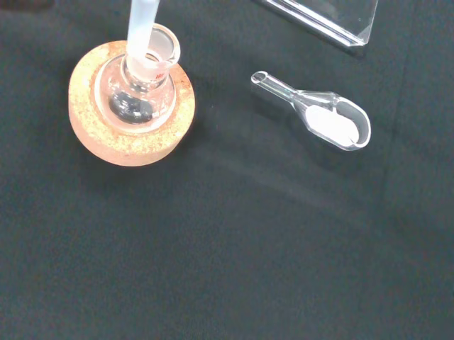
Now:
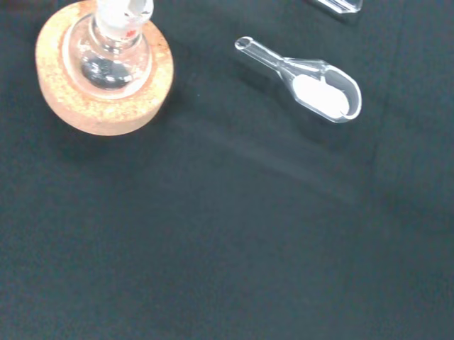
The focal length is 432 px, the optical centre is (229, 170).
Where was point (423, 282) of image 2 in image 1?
[432, 305]
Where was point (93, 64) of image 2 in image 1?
[122, 101]
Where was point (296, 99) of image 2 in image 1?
[309, 128]
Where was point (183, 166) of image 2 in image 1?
[202, 194]
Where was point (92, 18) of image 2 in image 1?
[123, 60]
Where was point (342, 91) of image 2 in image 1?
[352, 121]
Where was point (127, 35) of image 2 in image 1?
[156, 77]
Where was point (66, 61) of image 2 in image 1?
[97, 98]
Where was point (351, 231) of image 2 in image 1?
[363, 256]
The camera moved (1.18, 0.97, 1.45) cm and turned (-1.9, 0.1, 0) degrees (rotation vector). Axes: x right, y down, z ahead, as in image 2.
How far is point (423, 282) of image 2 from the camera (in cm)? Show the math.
Match in image 1: (432, 305)
Lens distortion: small
With the camera's turn undone = (432, 305) rotated by (1.9, -0.1, 0) degrees = (429, 289)
Parallax in y = 289 - 282 = 7 px, too small to triangulate
Depth by eye ≈ 34.2 cm
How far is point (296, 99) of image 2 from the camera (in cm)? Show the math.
Match in image 1: (309, 128)
Lens distortion: small
With the camera's turn undone = (309, 128) rotated by (1.9, -0.1, 0) degrees = (309, 114)
Parallax in y = 114 - 99 = 15 px
Pixels from centre = 114 - 170 = -56 px
Depth = (focal length · move down - pixels from centre · move ahead) / parallax = (432 · 0.97 - (-56) · 1.45) / 15 = (419.04 - (-81.2)) / 15 = 500.24 / 15 = 33.3 cm
